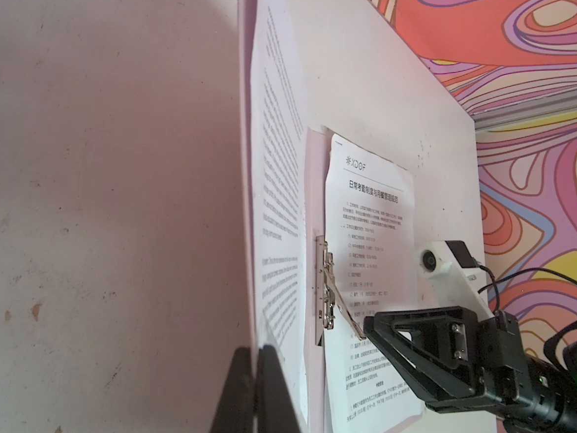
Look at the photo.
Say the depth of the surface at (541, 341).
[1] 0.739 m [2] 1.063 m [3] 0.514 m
[1] 0.739 m
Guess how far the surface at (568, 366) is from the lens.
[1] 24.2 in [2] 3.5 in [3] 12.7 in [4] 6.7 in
[3] 12.7 in
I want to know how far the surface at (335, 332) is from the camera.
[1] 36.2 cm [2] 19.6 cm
[1] 36.2 cm
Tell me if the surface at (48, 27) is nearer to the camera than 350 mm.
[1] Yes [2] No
[1] Yes
